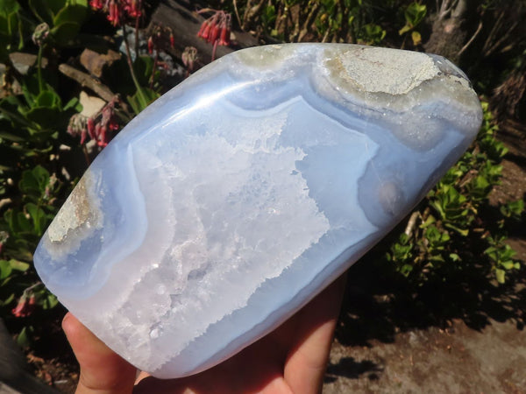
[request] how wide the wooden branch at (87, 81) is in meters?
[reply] Measured across, the wooden branch at (87, 81) comes to 0.018m.
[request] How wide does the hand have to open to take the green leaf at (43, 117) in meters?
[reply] The breadth of the green leaf at (43, 117) is about 0.041m.
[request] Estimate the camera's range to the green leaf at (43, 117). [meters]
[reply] The photo places the green leaf at (43, 117) at a depth of 0.990m.
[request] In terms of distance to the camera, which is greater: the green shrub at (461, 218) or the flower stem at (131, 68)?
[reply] Between the green shrub at (461, 218) and the flower stem at (131, 68), the greater distance from the camera belongs to the green shrub.
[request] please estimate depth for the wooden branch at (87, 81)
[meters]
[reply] The distance between the lens and the wooden branch at (87, 81) is 1.144m.
